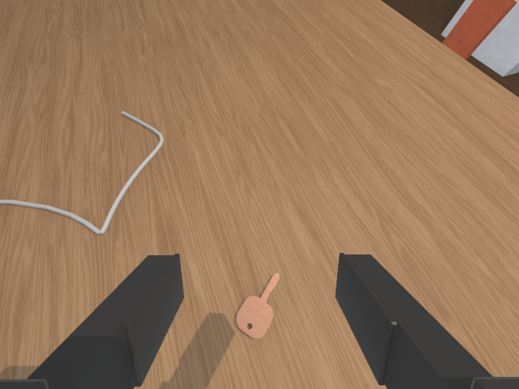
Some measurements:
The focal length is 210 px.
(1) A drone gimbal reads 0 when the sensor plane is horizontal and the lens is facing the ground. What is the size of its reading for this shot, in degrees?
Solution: 28
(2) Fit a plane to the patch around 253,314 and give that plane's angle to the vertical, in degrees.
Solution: 90
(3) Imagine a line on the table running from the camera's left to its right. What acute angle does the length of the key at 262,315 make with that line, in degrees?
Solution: 58
